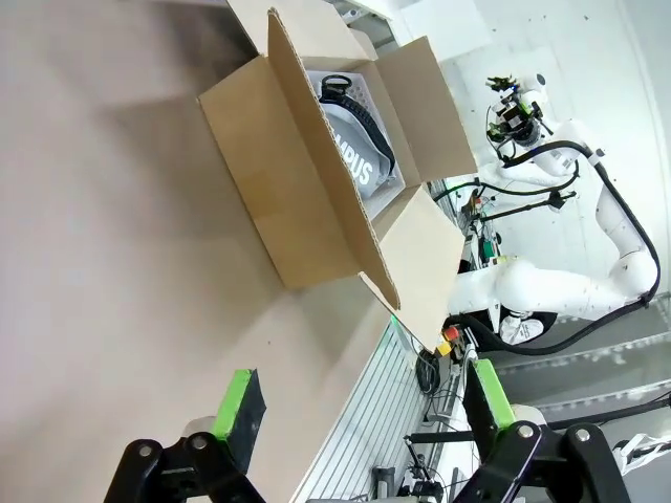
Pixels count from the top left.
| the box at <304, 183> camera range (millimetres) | 375 |
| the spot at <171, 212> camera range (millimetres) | 333 |
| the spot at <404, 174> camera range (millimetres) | 670 |
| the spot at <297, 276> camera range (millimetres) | 434 |
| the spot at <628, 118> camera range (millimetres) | 2269 |
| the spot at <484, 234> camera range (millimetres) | 2371 |
